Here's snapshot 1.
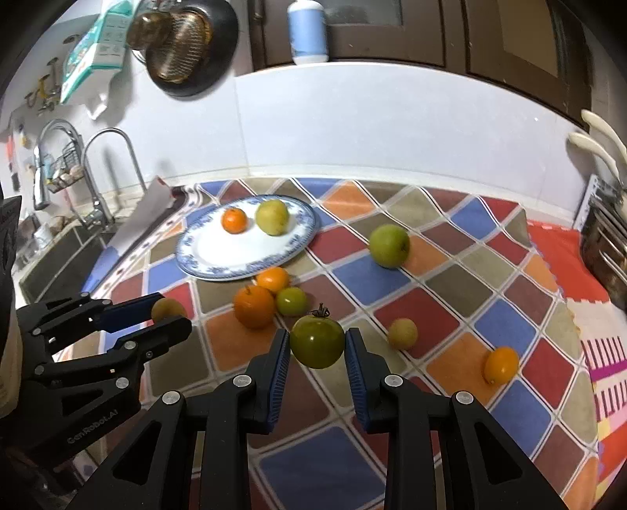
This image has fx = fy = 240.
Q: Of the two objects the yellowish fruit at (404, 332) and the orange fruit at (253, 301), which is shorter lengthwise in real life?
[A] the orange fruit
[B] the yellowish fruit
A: [B]
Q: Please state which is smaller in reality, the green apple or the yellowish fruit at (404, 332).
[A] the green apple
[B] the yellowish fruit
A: [B]
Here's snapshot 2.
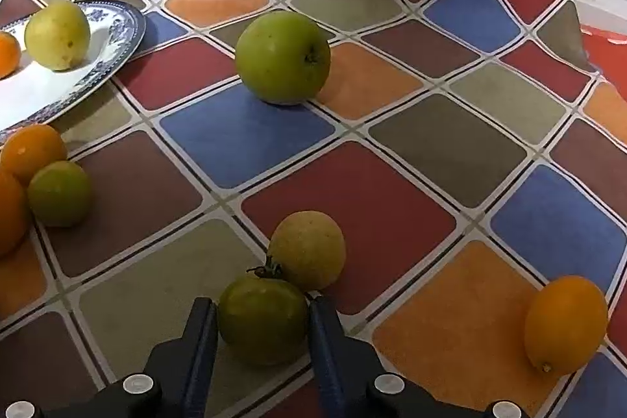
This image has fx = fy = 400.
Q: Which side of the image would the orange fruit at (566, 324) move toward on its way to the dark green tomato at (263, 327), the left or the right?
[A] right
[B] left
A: [B]
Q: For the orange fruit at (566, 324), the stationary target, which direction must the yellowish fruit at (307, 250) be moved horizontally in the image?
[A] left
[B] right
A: [B]
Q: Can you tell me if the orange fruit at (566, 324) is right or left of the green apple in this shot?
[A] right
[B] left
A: [A]
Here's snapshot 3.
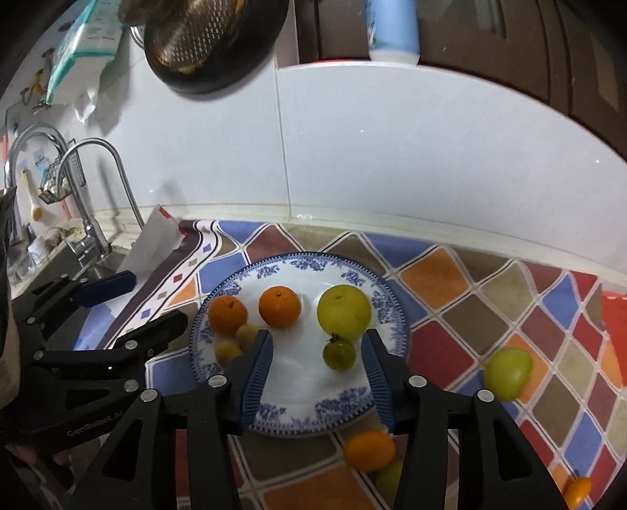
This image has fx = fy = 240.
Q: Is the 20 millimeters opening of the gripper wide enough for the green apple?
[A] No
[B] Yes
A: [A]
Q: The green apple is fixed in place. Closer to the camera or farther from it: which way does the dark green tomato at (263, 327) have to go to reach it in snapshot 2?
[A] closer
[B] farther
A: [B]
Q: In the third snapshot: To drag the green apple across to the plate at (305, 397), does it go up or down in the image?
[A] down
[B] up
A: [A]
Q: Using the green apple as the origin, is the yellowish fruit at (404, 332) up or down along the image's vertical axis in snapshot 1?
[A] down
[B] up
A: [A]
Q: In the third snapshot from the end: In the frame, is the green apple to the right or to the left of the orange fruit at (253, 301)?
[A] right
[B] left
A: [A]
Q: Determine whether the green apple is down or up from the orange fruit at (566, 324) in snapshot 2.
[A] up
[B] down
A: [A]
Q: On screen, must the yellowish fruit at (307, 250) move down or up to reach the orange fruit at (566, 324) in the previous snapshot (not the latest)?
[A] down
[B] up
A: [A]
